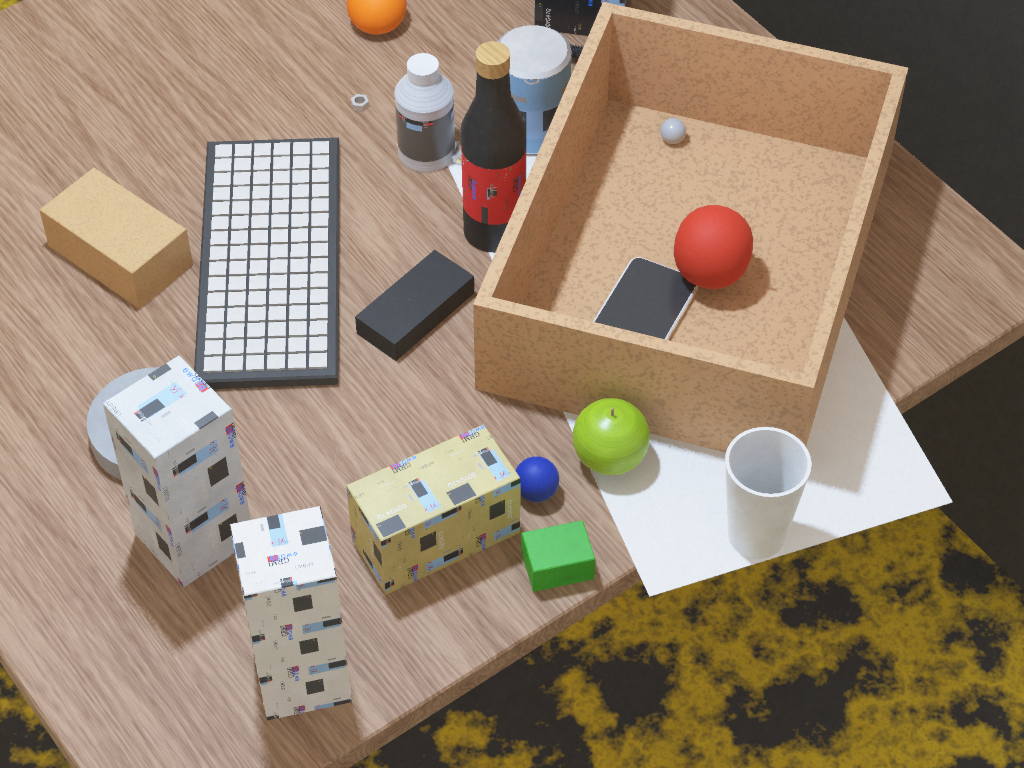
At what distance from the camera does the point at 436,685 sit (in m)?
1.776

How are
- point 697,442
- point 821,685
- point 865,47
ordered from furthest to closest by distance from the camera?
point 821,685 > point 865,47 > point 697,442

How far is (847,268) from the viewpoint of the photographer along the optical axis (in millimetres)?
1891

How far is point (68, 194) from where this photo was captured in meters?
2.038

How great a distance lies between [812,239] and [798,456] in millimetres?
338

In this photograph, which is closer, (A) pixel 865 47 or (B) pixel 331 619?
(B) pixel 331 619

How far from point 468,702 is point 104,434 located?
826 mm

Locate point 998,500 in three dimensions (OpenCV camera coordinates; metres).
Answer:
(0.592, 0.142, 2.636)

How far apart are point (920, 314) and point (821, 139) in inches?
8.84

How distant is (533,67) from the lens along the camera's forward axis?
81.04 inches

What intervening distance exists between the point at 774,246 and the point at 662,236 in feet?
0.351

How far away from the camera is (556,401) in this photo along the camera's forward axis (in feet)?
6.358

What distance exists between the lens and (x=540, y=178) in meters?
1.957

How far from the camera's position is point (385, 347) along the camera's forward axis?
1.979m

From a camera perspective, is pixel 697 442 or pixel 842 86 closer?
pixel 697 442

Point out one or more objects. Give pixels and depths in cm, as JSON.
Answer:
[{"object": "nut", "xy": [357, 100], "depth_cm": 218.3}]

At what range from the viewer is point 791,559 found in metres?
2.716

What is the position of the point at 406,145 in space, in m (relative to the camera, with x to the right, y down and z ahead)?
(-0.103, -0.232, 2.105)
